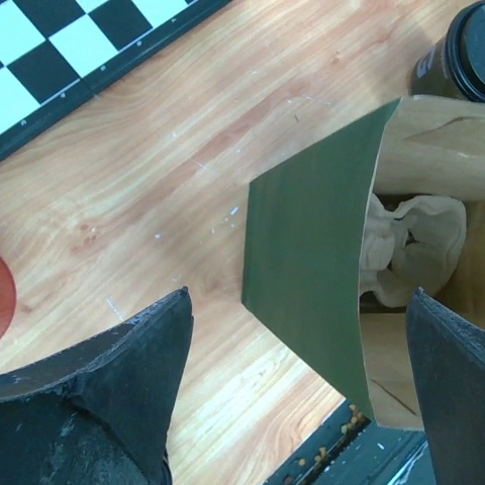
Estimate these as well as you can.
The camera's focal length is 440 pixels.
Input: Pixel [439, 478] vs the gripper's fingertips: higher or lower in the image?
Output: lower
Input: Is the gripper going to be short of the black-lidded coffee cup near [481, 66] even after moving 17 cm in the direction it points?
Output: yes
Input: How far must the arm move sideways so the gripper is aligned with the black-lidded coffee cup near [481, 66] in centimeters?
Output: 14.6 cm right
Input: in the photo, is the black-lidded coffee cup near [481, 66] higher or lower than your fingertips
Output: higher
